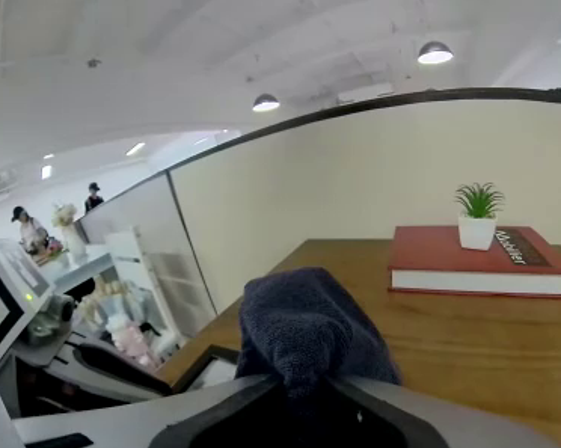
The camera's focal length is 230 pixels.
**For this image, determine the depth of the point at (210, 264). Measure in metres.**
0.809 metres.

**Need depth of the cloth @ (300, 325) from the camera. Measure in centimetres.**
9.9 centimetres.

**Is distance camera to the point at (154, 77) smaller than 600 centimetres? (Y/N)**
Y.

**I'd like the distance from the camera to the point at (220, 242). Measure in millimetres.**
732 millimetres.

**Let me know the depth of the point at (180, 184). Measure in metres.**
0.758 metres.

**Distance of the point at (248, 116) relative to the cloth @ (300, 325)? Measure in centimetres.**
577.5 centimetres.

